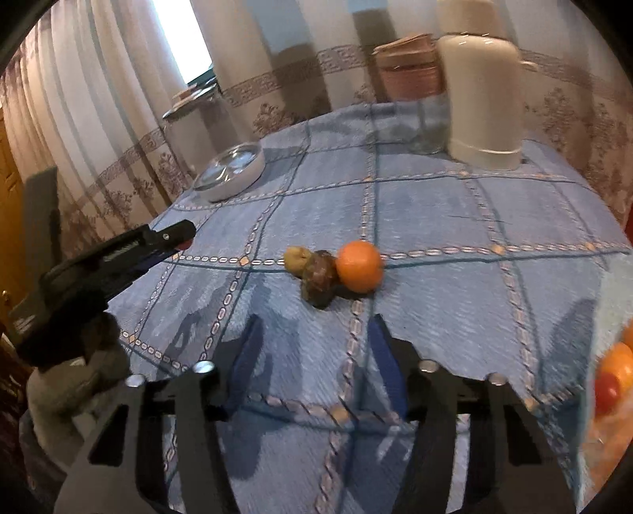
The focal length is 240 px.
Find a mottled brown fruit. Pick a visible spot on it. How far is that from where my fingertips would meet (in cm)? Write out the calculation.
Where the fingertips would meet: pixel (315, 326), depth ≈ 12.9 cm
Mottled brown fruit: pixel (319, 280), depth ≈ 17.4 cm
Ahead = object depth − fingertip depth = 17.4 − 12.9 = 4.5 cm
Right of the fingertips ≈ 0.3 cm
Down from the fingertips ≈ -2.1 cm
Straight-line distance = √(ahead² + right² + down²) = √(4.5² + 0.3² + (-2.1)²) = 5.0 cm
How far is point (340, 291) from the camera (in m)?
0.20
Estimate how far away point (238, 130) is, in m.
0.38
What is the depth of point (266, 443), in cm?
12.7
